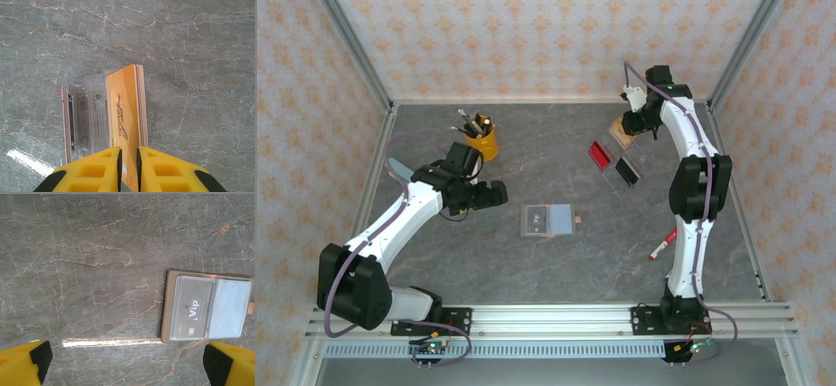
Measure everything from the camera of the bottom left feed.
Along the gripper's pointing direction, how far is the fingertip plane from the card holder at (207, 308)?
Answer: 5.2 in forward.
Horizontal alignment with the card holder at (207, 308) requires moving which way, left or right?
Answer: I'd say right.
